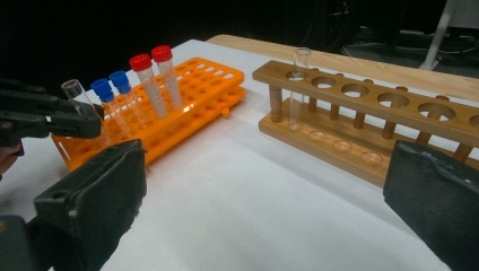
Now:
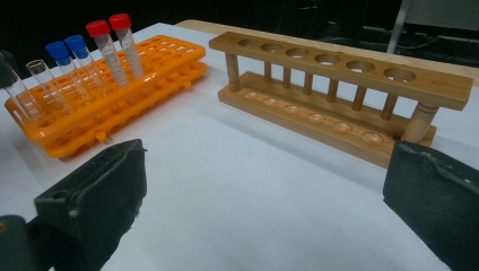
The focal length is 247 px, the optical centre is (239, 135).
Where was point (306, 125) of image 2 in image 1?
[361, 167]
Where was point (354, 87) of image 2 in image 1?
hidden
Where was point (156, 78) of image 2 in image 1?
[195, 108]
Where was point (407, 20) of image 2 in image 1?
[451, 24]
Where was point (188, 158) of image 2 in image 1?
[230, 199]
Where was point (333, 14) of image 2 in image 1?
[366, 18]
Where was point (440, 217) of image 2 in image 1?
on the gripper
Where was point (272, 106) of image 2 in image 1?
[320, 141]
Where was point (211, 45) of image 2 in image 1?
[255, 77]
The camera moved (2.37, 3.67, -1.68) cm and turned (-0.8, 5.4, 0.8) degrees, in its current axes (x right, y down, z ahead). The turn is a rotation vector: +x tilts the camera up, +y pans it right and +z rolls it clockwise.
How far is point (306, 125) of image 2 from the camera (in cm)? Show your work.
Same point in image 1: (361, 167)
Lens distortion: small
With the camera's turn undone = (361, 167) rotated by (0.8, -5.4, -0.8) degrees = (333, 161)
Shift in y = 161 - 125 = 36 px
Pixels from centre = 161 - 135 = 26 px
Depth = (focal length * move down - pixels from centre * move ahead) / shift = (247 * 3.67 - 26 * (-1.68)) / 36 = (906.49 - (-43.68)) / 36 = 950.17 / 36 = 26.4 cm
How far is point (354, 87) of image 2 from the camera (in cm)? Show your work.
Same point in image 1: hidden, so can't triangulate
Estimated depth: about 33.2 cm
